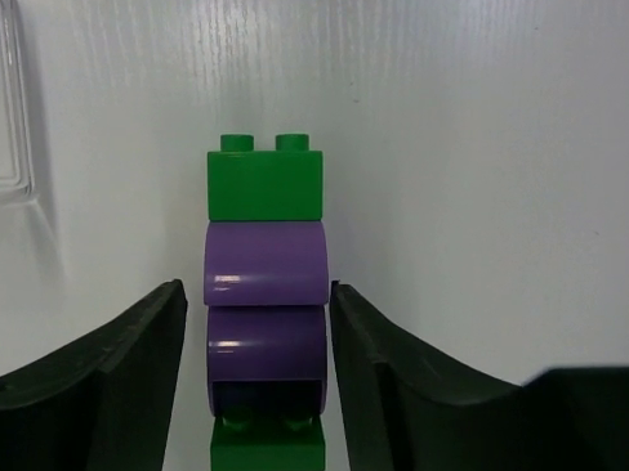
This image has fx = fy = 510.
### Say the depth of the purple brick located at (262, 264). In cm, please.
13.0

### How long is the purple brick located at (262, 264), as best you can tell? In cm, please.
3.1

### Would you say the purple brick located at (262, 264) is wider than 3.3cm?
Nope

